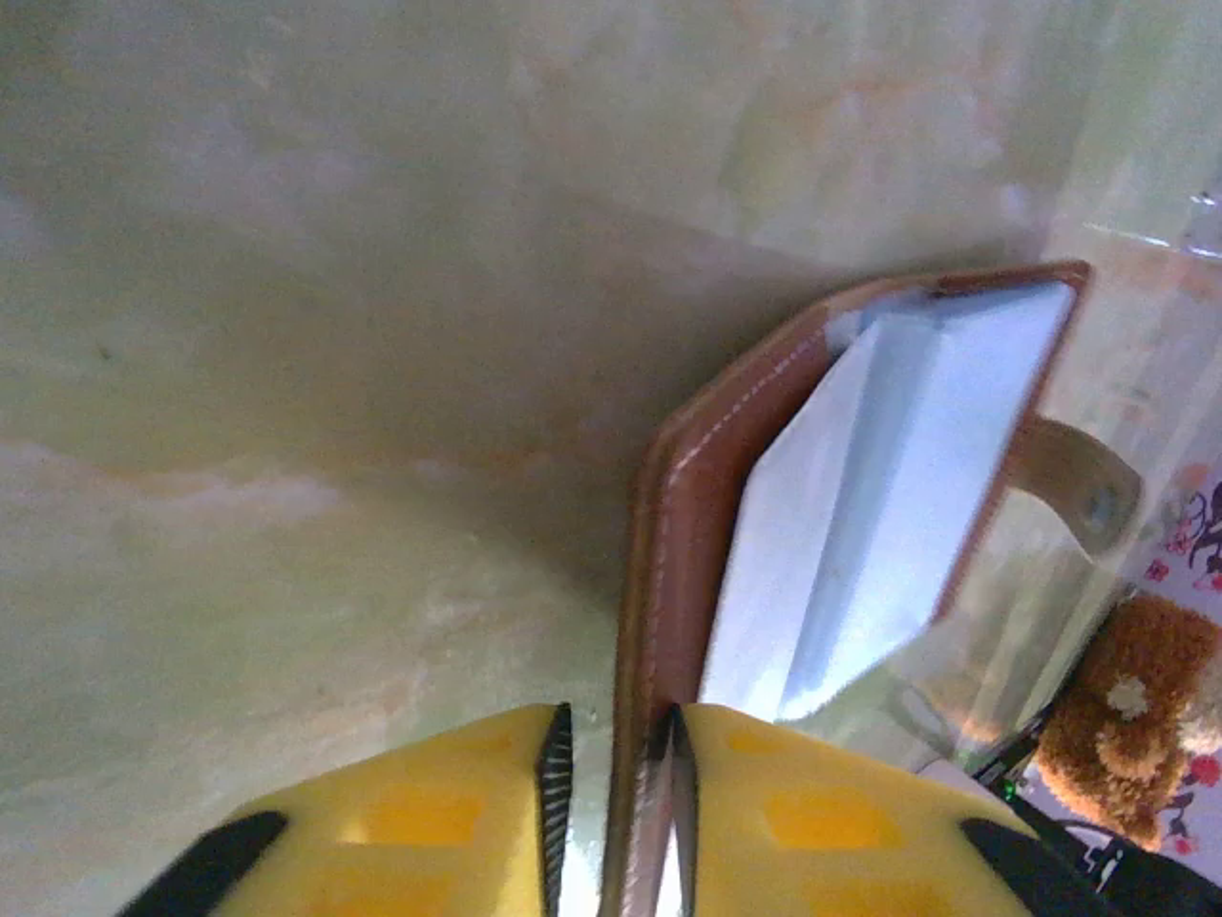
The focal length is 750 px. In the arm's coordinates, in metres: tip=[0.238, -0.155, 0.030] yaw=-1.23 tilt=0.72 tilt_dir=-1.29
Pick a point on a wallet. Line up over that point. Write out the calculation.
Wallet: pixel (862, 497)
Spot straight below the gripper: (526, 606)
Offset right in the image ~ 0.065 m
Offset up in the image ~ -0.003 m
Image right, in the arm's axes = (cos(yaw), sin(yaw)) = (cos(-1.23), sin(-1.23)) = (0.334, -0.942)
Image up, in the arm's axes = (-sin(yaw), cos(yaw)) = (0.942, 0.334)
Move = offset right * image right + offset up * image up = 0.065 * (0.334, -0.942) + (-0.003) * (0.942, 0.334) = (0.019, -0.062) m
New position = tip + move = (0.238, -0.155) + (0.019, -0.062) = (0.257, -0.217) m
Length of the move = sqrt(0.019**2 + (-0.062)**2) = 0.065 m
Lined up already (within 0.02 m)? 0.065 >= 0.02, so no
